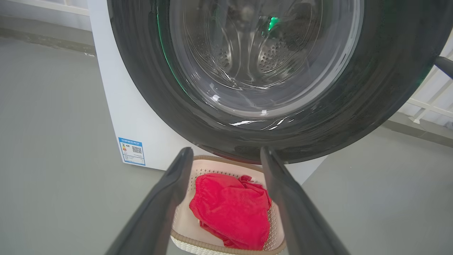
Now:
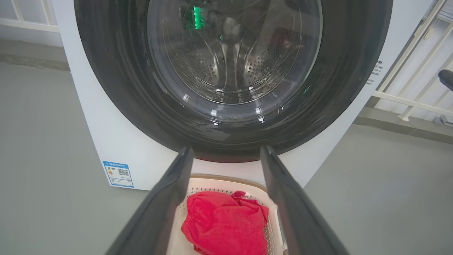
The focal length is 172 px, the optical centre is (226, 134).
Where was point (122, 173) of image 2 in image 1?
[136, 150]
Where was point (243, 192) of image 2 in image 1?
[249, 177]
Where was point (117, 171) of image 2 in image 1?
[131, 148]
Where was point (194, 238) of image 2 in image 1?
[201, 215]
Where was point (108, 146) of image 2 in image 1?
[125, 123]
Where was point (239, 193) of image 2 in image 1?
[245, 177]
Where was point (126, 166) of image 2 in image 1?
[140, 144]
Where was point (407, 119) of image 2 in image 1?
[418, 121]
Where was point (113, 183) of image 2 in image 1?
[126, 160]
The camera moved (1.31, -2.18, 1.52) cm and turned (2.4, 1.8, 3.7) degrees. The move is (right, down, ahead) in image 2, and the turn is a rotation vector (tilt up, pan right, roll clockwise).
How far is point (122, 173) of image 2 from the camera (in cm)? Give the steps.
Same point in image 1: (136, 150)
Lens distortion: small
Corrected for the turn = (136, 150) rotated by (-2.4, -1.8, -3.7) degrees = (130, 164)
Disparity in y = 164 - 173 = -9 px, too small to triangulate
Depth by eye: about 45.1 cm
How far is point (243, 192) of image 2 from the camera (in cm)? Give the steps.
Same point in image 1: (249, 177)
Lens distortion: small
Corrected for the turn = (249, 177) rotated by (-2.4, -1.8, -3.7) degrees = (247, 183)
Disparity in y = 183 - 192 = -9 px, too small to triangulate
Depth by eye: about 47.0 cm
